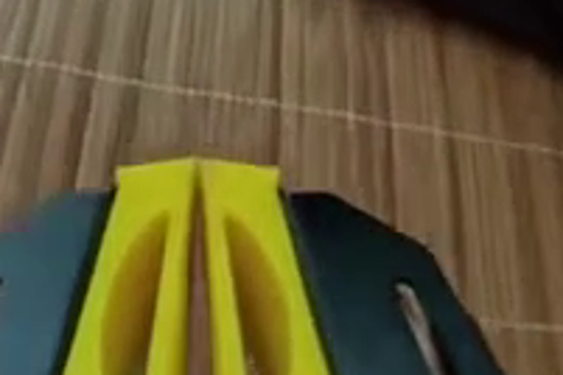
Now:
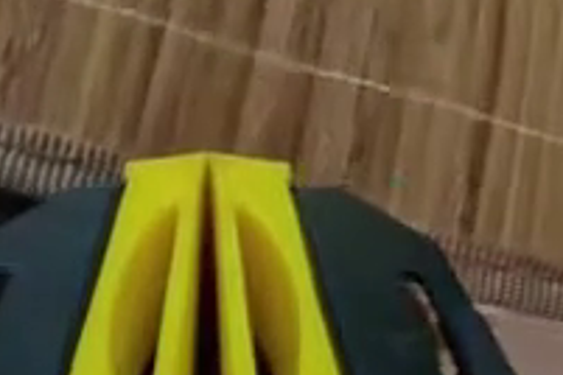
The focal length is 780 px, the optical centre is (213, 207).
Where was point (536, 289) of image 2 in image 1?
out of view
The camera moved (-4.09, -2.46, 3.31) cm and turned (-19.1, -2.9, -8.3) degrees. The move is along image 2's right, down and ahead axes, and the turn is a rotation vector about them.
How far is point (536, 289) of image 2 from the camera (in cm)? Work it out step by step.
Match in image 1: out of view, so can't triangulate
Depth by eye ≈ 19.0 cm
